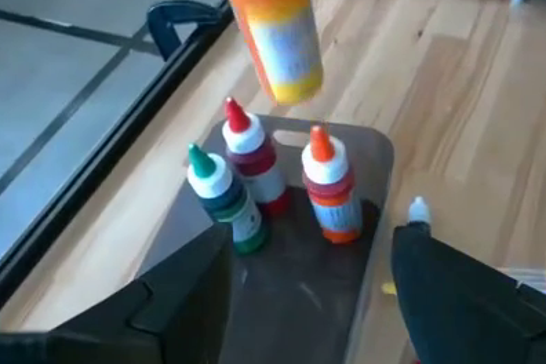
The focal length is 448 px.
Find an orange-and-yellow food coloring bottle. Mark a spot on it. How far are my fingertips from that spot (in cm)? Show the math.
Where the fingertips would meet: pixel (321, 248), depth ≈ 11.0 cm
Orange-and-yellow food coloring bottle: pixel (271, 15), depth ≈ 18.1 cm
Forward = object depth - fingertip depth = 18.1 - 11.0 = 7.1 cm
Right of the fingertips ≈ -1.4 cm
Down from the fingertips ≈ -8.2 cm
Straight-line distance = sqrt(forward^2 + right^2 + down^2) = sqrt(7.1^2 + (-1.4)^2 + (-8.2)^2) = 10.9 cm
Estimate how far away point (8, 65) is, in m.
2.23
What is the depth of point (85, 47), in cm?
217.5
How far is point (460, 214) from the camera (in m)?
0.35
